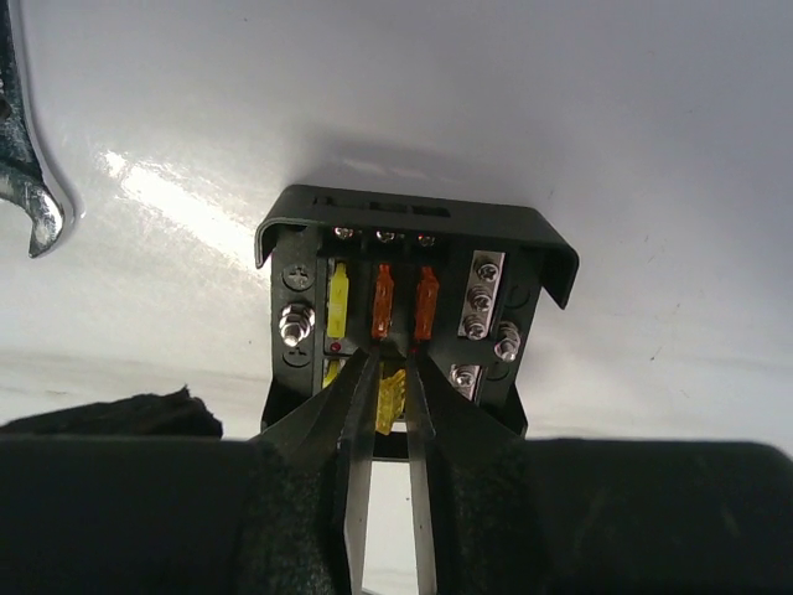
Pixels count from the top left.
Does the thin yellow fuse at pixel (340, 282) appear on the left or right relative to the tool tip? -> left
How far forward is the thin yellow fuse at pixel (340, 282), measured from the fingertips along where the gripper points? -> 0.007 meters
